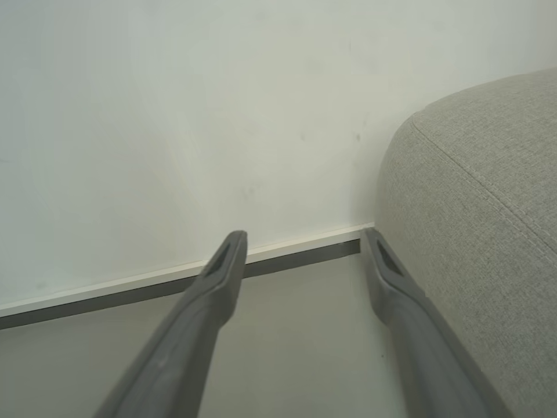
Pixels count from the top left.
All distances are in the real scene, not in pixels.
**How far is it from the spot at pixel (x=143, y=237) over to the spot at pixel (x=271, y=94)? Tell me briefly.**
About 343 millimeters apart.

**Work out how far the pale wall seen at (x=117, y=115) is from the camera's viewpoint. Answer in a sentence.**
I'd say 426 millimeters.

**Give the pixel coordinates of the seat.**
(x=552, y=203)

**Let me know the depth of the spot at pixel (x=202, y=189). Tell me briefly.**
Looks like 489 millimeters.

